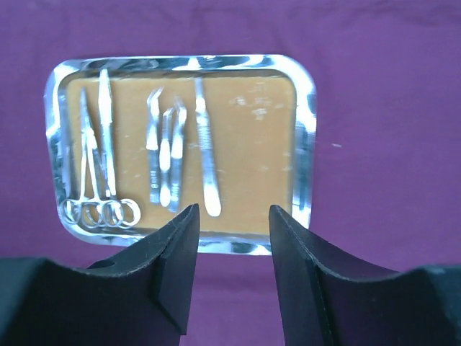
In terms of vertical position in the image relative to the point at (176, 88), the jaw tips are further down.
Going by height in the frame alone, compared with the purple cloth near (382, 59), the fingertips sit lower.
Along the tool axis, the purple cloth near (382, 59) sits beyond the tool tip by 0.161 m.
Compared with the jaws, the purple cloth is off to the right.
